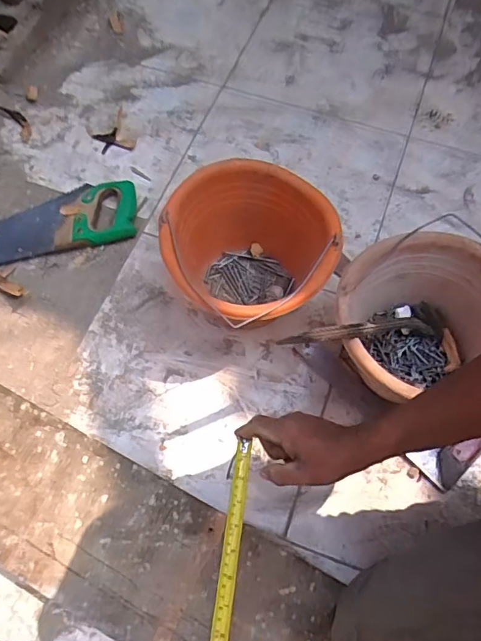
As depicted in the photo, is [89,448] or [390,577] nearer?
[390,577]

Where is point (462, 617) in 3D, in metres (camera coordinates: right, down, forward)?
(0.204, 0.274, 0.427)

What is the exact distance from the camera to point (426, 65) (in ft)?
3.41

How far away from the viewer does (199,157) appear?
0.94m

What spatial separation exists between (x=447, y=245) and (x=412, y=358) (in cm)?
17.6

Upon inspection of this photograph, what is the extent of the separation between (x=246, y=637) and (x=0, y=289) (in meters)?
0.65

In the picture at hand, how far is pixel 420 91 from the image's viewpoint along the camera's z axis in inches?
40.00

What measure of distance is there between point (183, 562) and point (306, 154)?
29.30 inches

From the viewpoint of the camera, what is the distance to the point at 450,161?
941 mm

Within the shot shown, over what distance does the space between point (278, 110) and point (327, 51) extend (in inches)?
8.06

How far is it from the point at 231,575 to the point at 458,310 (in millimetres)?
499

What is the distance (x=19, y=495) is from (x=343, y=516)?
0.45 m

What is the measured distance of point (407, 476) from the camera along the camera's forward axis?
68.0 centimetres

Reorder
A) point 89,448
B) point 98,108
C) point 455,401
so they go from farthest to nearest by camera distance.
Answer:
point 98,108, point 89,448, point 455,401

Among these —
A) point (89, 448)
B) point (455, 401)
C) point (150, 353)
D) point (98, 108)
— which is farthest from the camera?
point (98, 108)

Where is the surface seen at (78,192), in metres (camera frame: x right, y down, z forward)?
(-0.293, -0.227, 0.878)

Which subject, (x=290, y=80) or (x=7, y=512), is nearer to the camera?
(x=7, y=512)

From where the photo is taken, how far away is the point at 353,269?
2.125ft

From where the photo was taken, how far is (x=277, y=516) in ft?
2.15

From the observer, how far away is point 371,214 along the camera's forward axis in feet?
2.92

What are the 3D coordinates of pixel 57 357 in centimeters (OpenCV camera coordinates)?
(-28.7, 6.0, 75.1)

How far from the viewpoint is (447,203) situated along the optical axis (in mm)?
904

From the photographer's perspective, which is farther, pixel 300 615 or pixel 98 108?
pixel 98 108
